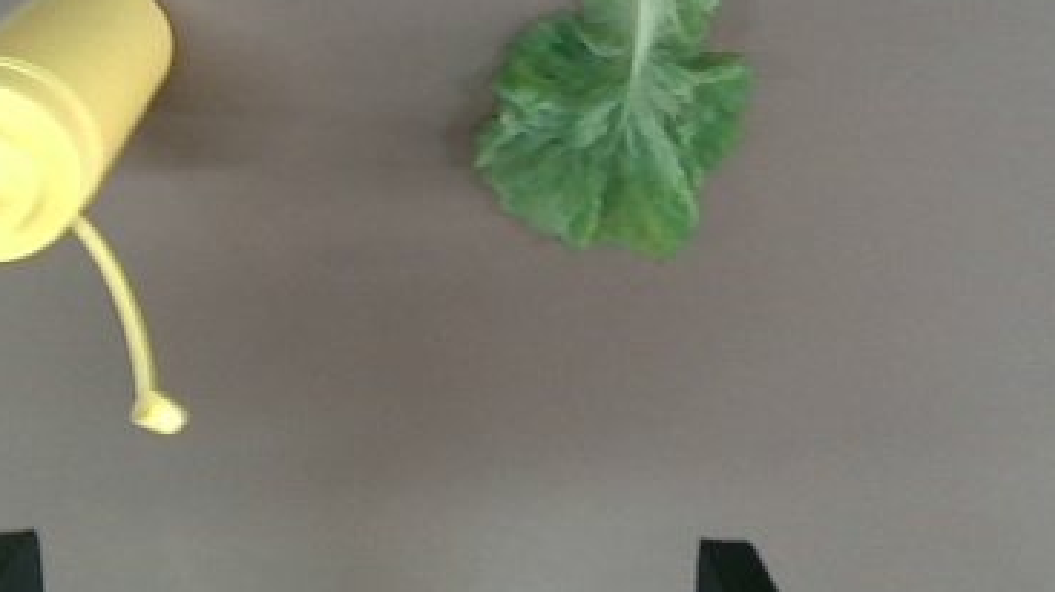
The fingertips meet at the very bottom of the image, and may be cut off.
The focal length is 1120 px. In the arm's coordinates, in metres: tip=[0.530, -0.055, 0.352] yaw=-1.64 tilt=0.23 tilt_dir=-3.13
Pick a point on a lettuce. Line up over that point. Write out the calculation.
Lettuce: at (616, 96)
Spot straight below the gripper: (403, 25)
Offset right in the picture ≈ 0.094 m
Offset up in the picture ≈ -0.030 m
Picture right, in the arm's axes = (cos(yaw), sin(yaw)) = (cos(-1.64), sin(-1.64)) = (-0.069, -0.998)
Picture up, in the arm's axes = (-sin(yaw), cos(yaw)) = (0.998, -0.069)
Move = offset right × picture right + offset up × picture up = 0.094 × (-0.069, -0.998) + (-0.030) × (0.998, -0.069) = (-0.036, -0.092) m
Goal = tip + move = (0.530, -0.055) + (-0.036, -0.092) = (0.494, -0.147) m
Distance to move = √((-0.036)² + (-0.092)²) = 0.099 m
Lined up already (within 0.02 m)? 0.099 ≥ 0.02, so no
